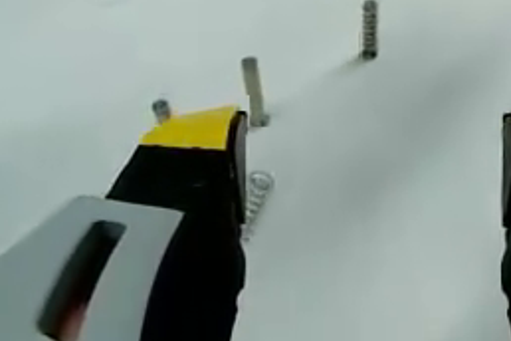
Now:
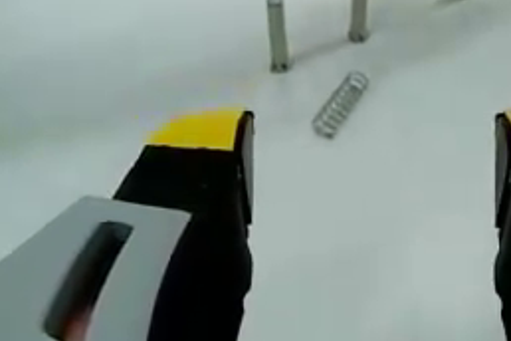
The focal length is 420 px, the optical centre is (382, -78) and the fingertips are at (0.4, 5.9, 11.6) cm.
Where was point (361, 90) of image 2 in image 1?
[268, 188]
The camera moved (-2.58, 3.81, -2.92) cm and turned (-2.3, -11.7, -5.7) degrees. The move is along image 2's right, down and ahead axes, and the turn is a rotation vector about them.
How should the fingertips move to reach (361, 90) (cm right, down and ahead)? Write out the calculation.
In image 1: (268, 188)
Lens distortion: too large to triangulate
Depth ≈ 26.7 cm
Right of the camera ≈ -1.4 cm
Down from the camera ≈ 11.3 cm
Offset = (right, down, depth) - fingertips = (-1.4, 11.3, 26.7) - (0.4, 5.9, 11.6) = (-1.8, 5.4, 15.1) cm
Would the fingertips close on that exact spot? no
